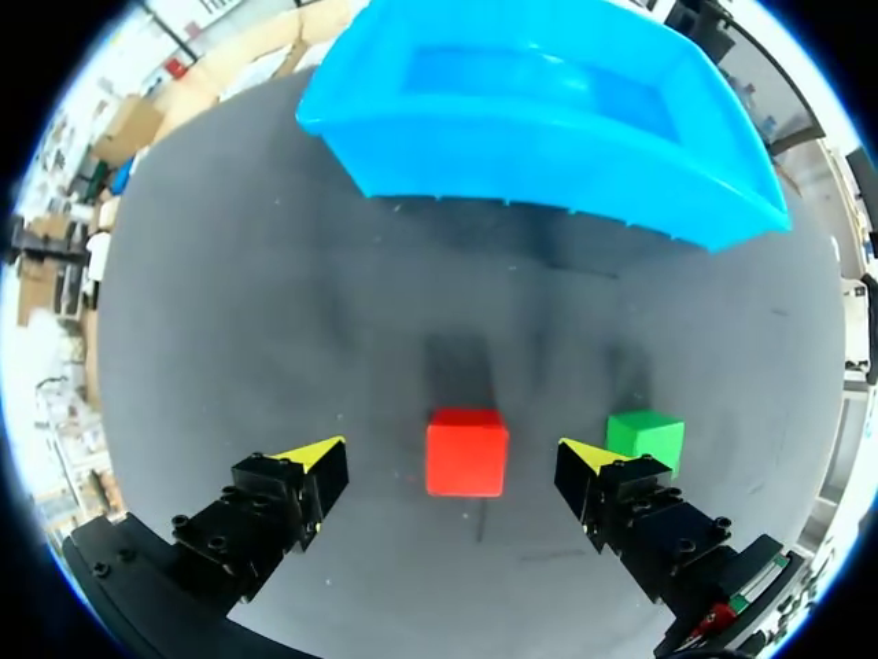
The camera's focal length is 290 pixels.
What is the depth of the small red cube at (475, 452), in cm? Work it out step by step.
Physical size ≈ 2.9 cm
Endpoints: (427, 451), (506, 454)
Size in pixels = √((506 − 427)² + (454 − 451)²) = 79 px
Distance = focal length × physical size ÷ size in pixels = 290 × 2.9 ÷ 79 = 10.6 cm
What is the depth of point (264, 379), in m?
0.13
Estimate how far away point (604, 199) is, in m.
0.11
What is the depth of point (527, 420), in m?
0.13
